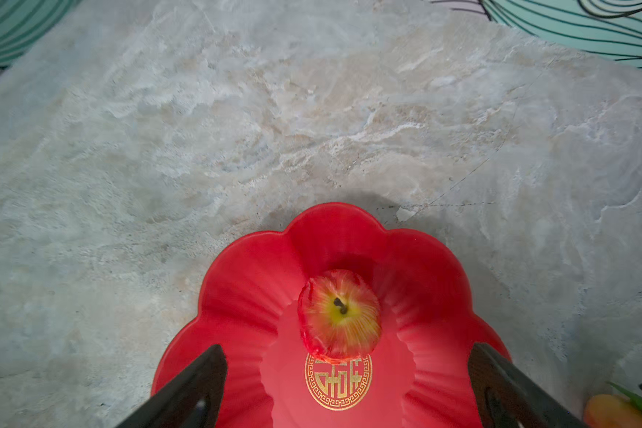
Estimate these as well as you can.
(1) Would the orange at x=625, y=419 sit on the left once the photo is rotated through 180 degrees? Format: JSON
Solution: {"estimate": "yes"}
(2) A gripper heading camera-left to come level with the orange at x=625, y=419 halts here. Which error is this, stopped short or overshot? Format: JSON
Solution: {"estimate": "overshot"}
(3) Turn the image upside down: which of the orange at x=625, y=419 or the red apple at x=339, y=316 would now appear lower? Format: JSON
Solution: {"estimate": "the red apple"}
